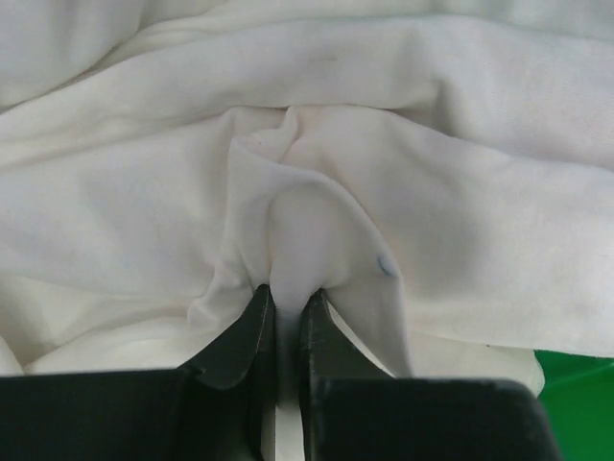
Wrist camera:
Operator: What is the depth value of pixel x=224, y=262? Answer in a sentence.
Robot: The camera sees pixel x=224, y=262 at a depth of 5.3 inches.
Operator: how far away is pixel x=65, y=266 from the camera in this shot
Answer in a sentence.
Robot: From the lens, pixel x=65, y=266 is about 5.7 inches away.
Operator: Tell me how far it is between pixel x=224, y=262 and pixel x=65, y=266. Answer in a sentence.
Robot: The direct distance between pixel x=224, y=262 and pixel x=65, y=266 works out to 2.6 inches.
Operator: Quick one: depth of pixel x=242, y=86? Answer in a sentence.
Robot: From the lens, pixel x=242, y=86 is about 5.1 inches away.
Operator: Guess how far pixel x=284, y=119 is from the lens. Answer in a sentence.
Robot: The depth of pixel x=284, y=119 is 5.3 inches.
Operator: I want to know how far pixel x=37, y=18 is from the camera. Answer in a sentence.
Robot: The distance between the lens and pixel x=37, y=18 is 4.7 inches.
